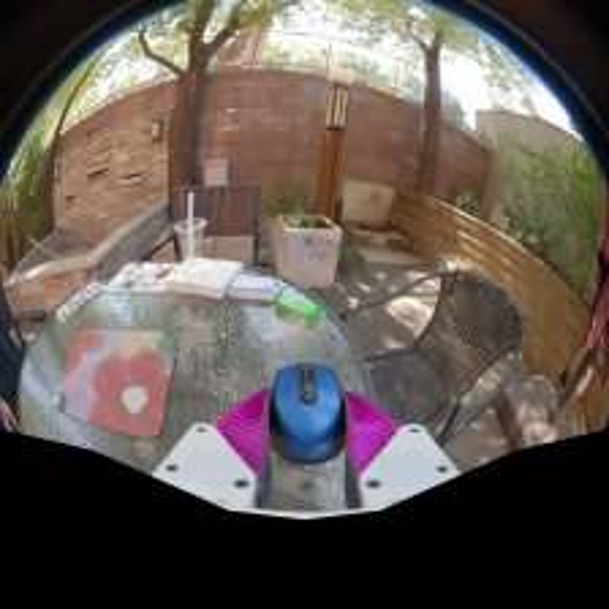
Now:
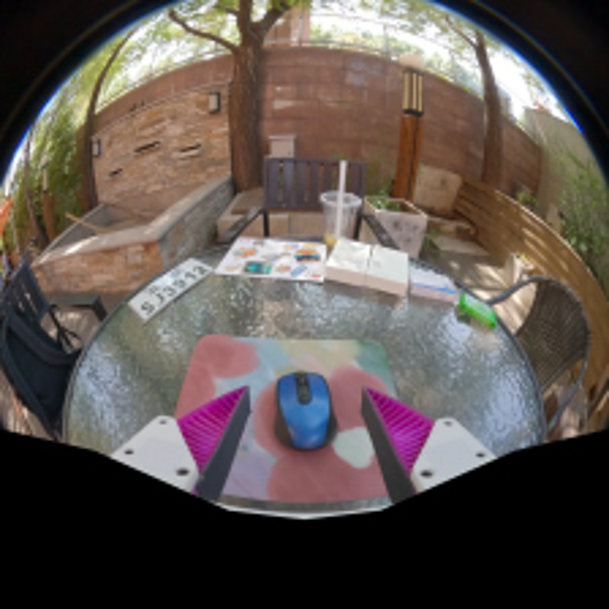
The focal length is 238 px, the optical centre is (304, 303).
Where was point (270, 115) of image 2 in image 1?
[207, 141]
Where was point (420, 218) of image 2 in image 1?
[333, 232]
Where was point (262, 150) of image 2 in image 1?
[197, 176]
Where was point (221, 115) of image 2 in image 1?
[162, 142]
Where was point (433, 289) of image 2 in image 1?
[251, 291]
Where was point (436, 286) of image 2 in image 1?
[256, 288]
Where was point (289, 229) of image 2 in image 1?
[215, 252]
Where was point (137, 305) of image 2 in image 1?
[59, 313]
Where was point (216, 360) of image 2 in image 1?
[86, 343]
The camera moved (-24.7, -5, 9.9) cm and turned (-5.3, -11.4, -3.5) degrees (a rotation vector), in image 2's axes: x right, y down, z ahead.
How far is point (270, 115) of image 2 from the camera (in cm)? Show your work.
Match in image 1: (207, 141)
Lens distortion: too large to triangulate
Depth ≈ 227.7 cm
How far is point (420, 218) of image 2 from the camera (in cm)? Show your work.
Match in image 1: (333, 232)
Lens distortion: too large to triangulate
Depth ≈ 147.3 cm
